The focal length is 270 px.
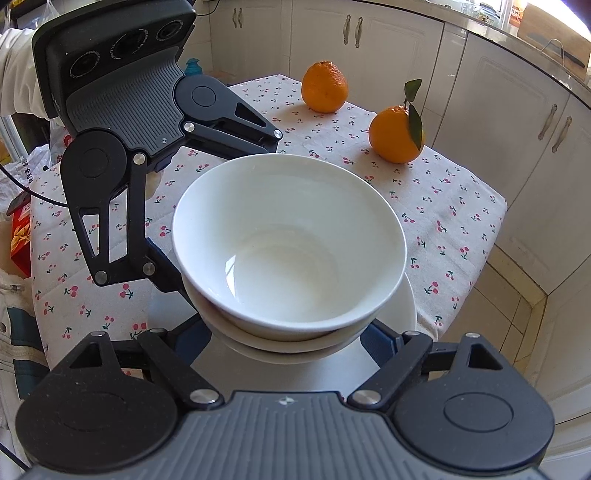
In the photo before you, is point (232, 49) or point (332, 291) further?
point (232, 49)

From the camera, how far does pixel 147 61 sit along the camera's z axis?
128 mm

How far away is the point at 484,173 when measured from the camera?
2.520ft

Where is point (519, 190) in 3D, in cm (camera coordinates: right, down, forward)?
(80.6, -21.8, 67.6)

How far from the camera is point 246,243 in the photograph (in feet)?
0.49

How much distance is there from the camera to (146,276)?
0.15 meters

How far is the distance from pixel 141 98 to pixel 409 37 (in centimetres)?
100.0

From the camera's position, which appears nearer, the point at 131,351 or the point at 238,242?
the point at 131,351

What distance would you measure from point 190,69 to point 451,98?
152.6 centimetres

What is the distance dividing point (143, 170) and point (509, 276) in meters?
1.23

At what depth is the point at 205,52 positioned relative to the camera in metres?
1.54

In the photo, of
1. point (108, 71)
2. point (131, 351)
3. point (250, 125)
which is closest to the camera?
point (131, 351)

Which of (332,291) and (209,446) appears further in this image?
(332,291)

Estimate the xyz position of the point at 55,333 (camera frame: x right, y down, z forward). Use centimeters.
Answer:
(-21.7, 7.5, 18.3)

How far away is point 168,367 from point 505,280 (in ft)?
4.06

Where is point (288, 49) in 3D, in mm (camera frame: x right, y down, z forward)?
(12, -1031, 1114)

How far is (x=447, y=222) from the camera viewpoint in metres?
0.29

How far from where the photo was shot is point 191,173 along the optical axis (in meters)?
0.32

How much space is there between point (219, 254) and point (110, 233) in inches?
7.72

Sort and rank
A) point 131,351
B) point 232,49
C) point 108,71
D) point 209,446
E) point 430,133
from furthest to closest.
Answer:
1. point 232,49
2. point 430,133
3. point 108,71
4. point 131,351
5. point 209,446

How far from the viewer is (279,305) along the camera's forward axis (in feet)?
0.43

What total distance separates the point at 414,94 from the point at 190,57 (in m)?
1.92

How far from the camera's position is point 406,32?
0.67 m
